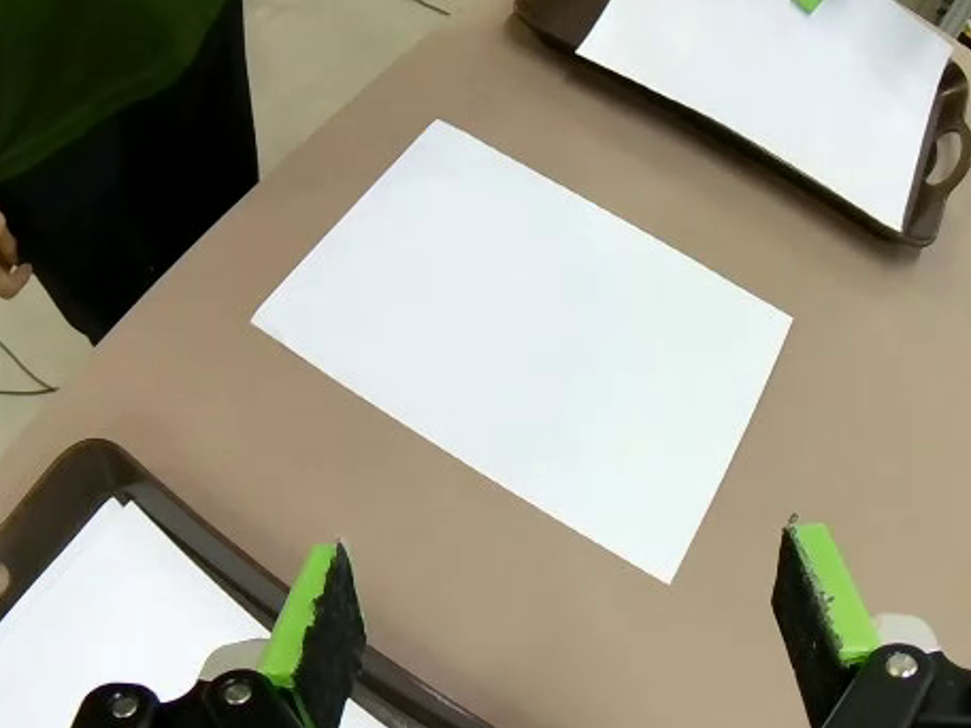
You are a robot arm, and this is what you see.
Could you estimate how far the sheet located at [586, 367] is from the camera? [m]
0.477 meters
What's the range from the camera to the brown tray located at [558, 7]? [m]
0.634 meters
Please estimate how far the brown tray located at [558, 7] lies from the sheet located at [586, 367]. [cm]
33.8 centimeters
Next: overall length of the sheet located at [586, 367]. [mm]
294 millimeters
